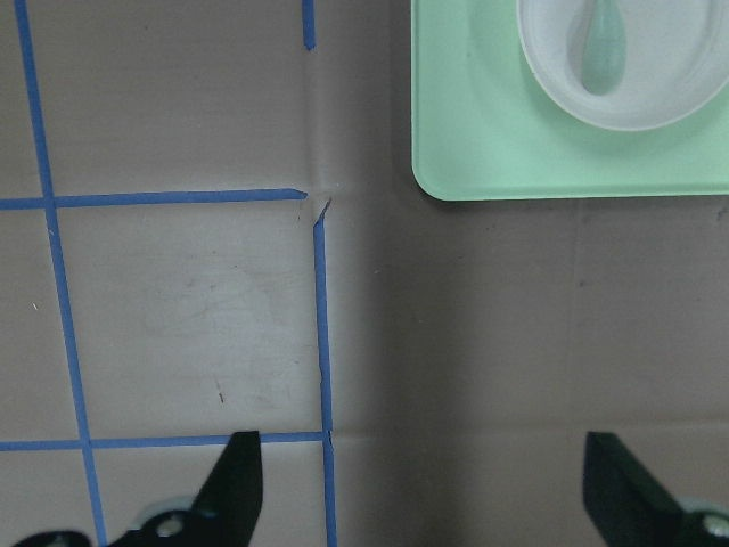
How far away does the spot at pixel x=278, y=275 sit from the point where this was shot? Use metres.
The camera is 0.489 metres from the spot at pixel x=278, y=275.
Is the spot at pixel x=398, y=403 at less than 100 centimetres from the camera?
yep
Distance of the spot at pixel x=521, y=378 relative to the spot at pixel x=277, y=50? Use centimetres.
It's about 37.8 centimetres.
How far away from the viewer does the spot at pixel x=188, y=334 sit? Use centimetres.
The depth is 49.7 centimetres.
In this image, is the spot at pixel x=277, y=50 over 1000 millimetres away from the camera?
nope
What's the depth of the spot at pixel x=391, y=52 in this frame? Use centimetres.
Close to 45.6 centimetres.
